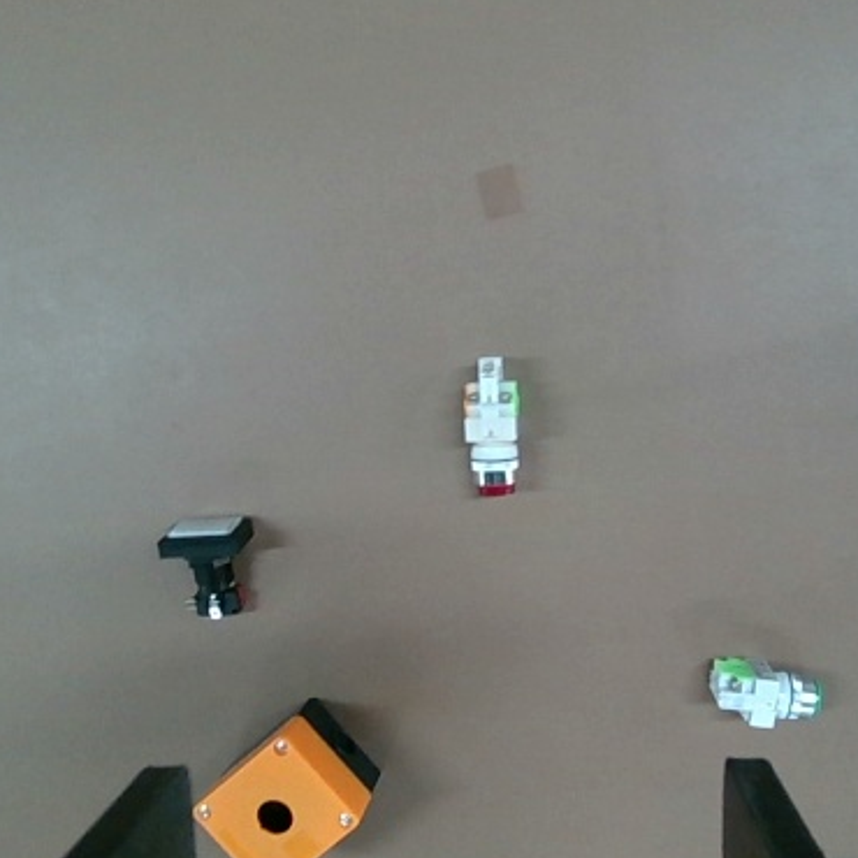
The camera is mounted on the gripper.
**If this photo were rotated 180 degrees, would the orange box located at [284, 798] end up right of centre?**
Yes.

**Looking at this photo directly, which side of the picture is the orange box located at [284, 798] on, left or right?**
Left.

